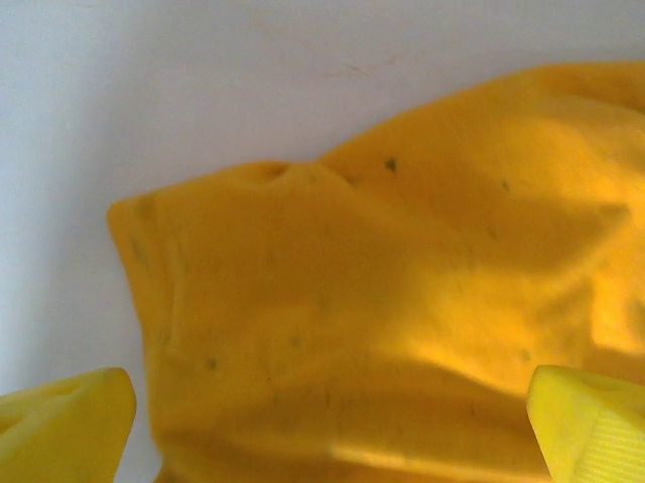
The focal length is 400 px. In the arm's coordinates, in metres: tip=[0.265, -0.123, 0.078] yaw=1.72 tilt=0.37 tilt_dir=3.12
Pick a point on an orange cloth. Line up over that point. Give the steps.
Orange cloth: pixel (353, 311)
Spot straight below the gripper: (321, 330)
Error right in the image ≈ 0.011 m
Error up in the image ≈ 0.006 m
Image right, in the arm's axes = (cos(yaw), sin(yaw)) = (cos(1.72), sin(1.72)) = (-0.149, 0.989)
Image up, in the arm's axes = (-sin(yaw), cos(yaw)) = (-0.989, -0.149)
Move = error right * image right + error up * image up = 0.011 * (-0.149, 0.989) + 0.006 * (-0.989, -0.149) = (-0.008, 0.010) m
New position = tip + move = (0.265, -0.123) + (-0.008, 0.010) = (0.257, -0.113) m
Length of the move = sqrt((-0.008)^2 + 0.010^2) = 0.013 m
Already lined up (within 0.02 m)? 0.013 < 0.02, so yes
